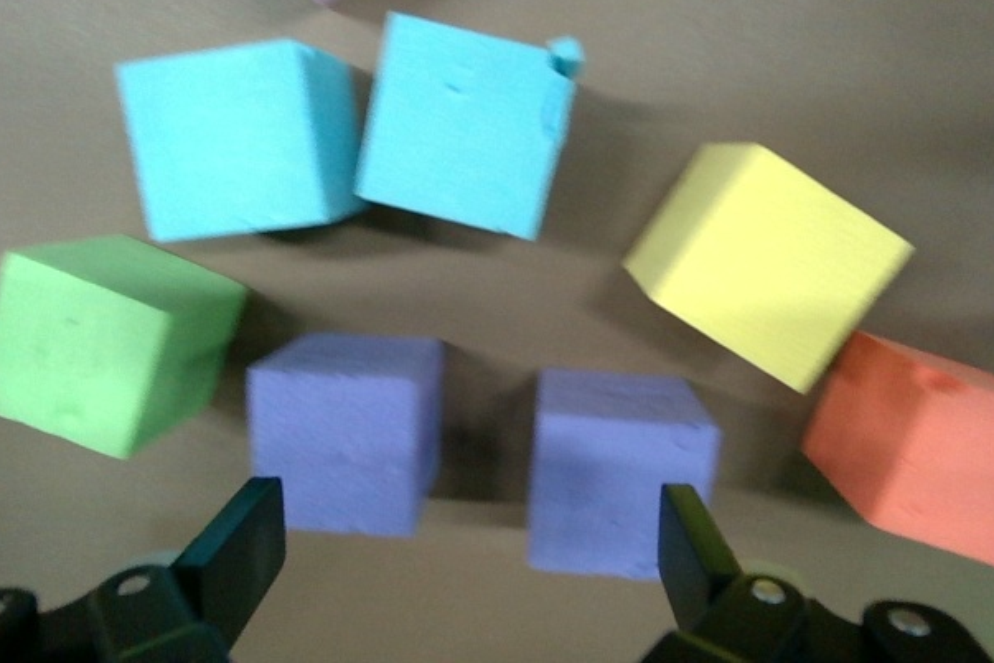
**Question:** How far do I shift left or right to line up with the green block at <109, 332>, in m? A rough figure will do. Reply in plain English.
**Answer:** Estimate: 0.13 m left.

**Question:** To aim at the orange block at <923, 439>, where should the TCP go, across and up or down, in m? A rough figure will do. Reply in plain English.
**Answer:** Move 0.15 m right and 0.00 m up to align with the orange block at <923, 439>.

**Question:** Where do I need to move, side to side and up and down, to be pointing at the light blue block at <468, 111>, in m? A rough figure will do. Reply in plain English.
**Answer:** Shift 0.00 m left and 0.11 m up.

**Question:** How far is the purple block at <345, 408> displaced sideways from the gripper fingers, in m? A rough figure will do. Reply in plain English.
**Answer:** 0.05 m left, more or less.

**Question:** Project the fingertip-to-purple block at <345, 408> vector onto the approach axis: how long is it, in m? A rough figure will do. Reply in plain English.
**Answer:** I'd say 0.06 m.

**Question:** how far do I still have to push forward to be even with the orange block at <923, 439>
(Unit: m) A rough figure will do. Reply in plain English.
**Answer:** Something like 0.05 m.

**Question:** How far does the arm still need to advance before the fingertips are even with the green block at <109, 332>, in m? A rough figure will do. Reply in plain English.
**Answer:** Estimated 0.06 m.

